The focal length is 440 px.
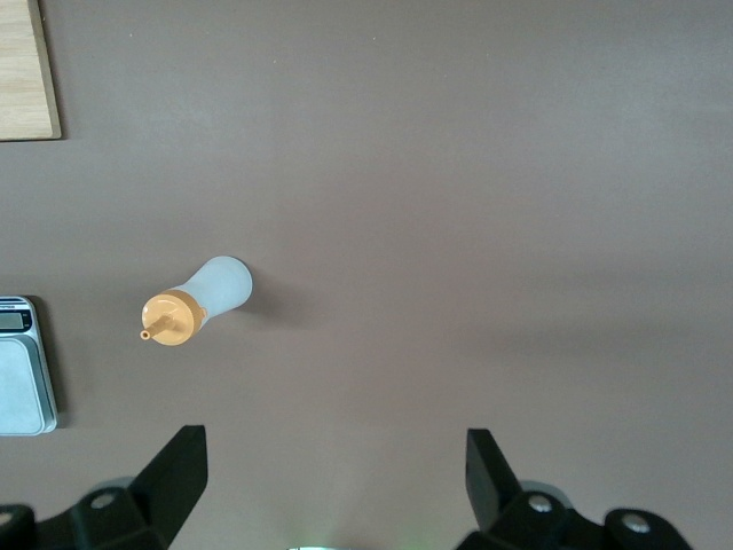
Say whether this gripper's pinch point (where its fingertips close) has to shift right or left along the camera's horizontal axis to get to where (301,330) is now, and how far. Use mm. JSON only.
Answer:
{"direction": "left", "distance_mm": 80}

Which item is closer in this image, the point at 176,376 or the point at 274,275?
the point at 274,275

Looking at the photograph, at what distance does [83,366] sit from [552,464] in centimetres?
68.1

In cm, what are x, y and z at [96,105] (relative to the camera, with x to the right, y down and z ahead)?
(-33.7, -21.1, 54.3)

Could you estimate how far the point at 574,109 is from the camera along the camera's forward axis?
0.51 m

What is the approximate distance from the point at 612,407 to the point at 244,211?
1.811 ft

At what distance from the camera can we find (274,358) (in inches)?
23.89

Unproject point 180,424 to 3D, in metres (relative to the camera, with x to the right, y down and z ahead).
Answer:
(-0.275, 0.214, 0.640)

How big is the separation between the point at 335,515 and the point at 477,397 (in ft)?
0.93

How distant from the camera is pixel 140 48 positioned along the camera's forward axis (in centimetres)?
52.4

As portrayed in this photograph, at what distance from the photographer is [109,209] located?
0.57m

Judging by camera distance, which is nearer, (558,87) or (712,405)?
(558,87)

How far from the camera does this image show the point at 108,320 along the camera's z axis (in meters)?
0.61

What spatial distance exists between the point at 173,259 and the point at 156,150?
139mm

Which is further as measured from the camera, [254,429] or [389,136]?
[254,429]

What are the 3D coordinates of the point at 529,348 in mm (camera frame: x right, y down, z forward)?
(211, 95, 582)

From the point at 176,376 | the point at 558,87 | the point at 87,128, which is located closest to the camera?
the point at 558,87

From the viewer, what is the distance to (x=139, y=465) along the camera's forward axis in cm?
66.1

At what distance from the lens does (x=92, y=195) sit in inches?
22.40

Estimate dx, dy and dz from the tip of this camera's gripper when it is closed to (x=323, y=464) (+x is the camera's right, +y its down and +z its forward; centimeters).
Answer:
(-5.6, 21.3, 47.8)

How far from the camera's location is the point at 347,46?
0.51 metres

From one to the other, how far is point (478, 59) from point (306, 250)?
305 mm

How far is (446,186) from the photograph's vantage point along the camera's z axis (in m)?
0.54

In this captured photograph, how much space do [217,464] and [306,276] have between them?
32.2 centimetres

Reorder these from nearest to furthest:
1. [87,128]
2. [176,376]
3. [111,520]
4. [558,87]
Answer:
[111,520]
[558,87]
[87,128]
[176,376]

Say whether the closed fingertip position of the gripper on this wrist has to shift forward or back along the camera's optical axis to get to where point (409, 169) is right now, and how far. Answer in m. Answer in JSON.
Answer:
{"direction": "forward", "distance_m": 0.374}

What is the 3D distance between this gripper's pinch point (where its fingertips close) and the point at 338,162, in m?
0.43
